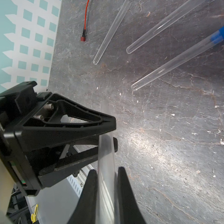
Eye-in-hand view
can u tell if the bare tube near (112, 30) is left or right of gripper From what I can see, right.
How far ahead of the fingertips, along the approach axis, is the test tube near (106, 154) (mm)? 12 mm more.
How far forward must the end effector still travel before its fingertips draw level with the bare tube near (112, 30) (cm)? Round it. Estimated 30 cm.
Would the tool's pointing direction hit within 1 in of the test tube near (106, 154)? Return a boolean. true
